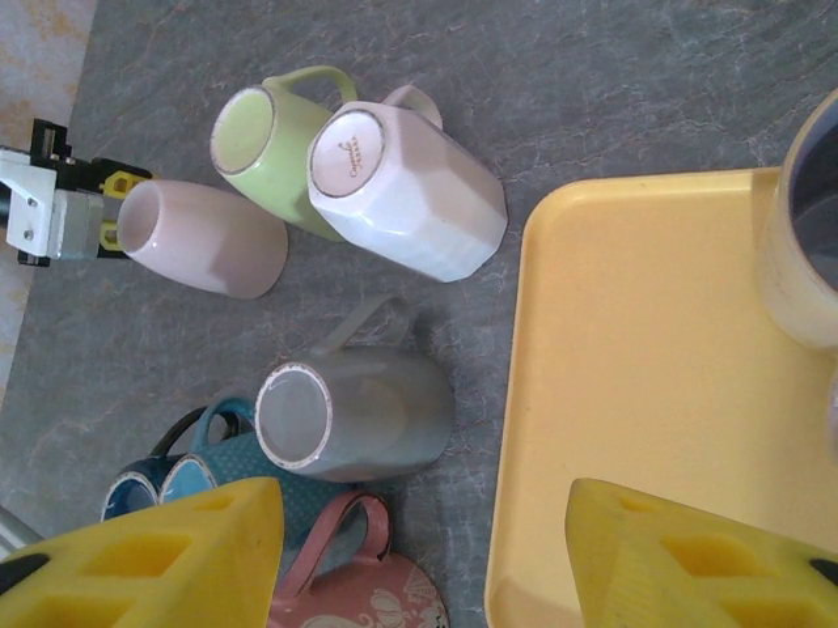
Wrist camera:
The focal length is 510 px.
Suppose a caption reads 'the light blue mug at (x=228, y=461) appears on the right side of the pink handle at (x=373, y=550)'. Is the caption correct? No
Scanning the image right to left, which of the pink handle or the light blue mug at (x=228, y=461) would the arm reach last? The light blue mug
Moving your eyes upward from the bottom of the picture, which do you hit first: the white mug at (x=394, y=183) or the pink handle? The pink handle
